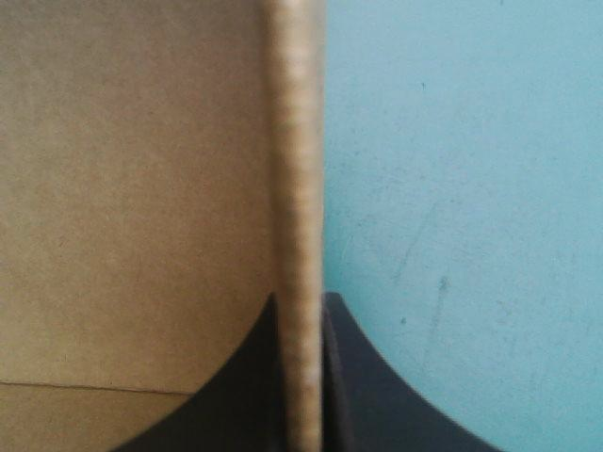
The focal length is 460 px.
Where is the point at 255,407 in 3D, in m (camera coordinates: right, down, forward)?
(-0.007, 0.030, 0.070)

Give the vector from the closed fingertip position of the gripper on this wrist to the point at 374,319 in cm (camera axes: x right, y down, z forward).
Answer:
(5.1, 4.9, 20.4)

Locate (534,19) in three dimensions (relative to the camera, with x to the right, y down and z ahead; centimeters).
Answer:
(17.4, -13.7, 34.8)

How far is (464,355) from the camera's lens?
32.1cm

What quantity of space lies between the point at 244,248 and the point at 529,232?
24.3cm

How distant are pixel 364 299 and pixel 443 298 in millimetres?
55

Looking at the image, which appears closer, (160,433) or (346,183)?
(160,433)

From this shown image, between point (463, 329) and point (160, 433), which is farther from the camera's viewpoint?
point (463, 329)

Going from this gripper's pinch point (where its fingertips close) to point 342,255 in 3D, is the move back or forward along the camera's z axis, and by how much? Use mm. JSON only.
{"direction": "forward", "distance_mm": 211}

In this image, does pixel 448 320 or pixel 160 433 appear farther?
pixel 448 320

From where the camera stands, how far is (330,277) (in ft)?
1.09

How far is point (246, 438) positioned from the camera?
2.41 inches

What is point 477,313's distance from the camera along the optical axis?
12.77 inches

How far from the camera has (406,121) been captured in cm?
34.3

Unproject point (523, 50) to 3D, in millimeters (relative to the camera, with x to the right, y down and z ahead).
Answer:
(164, -113, 346)

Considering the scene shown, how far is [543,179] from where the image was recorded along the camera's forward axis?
1.098ft

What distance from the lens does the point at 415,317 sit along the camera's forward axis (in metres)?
0.33

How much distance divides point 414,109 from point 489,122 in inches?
2.16

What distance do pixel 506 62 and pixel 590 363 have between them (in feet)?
0.72

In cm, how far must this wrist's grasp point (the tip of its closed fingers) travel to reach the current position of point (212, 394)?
4.9

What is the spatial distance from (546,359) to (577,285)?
2.15 inches

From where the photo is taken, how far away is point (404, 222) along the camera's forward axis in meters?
0.34

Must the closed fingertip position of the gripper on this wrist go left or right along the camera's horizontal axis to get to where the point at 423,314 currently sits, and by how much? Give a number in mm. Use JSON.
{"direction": "right", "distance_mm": 85}

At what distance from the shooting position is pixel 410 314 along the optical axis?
0.33m

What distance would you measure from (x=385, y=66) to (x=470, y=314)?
18.9cm
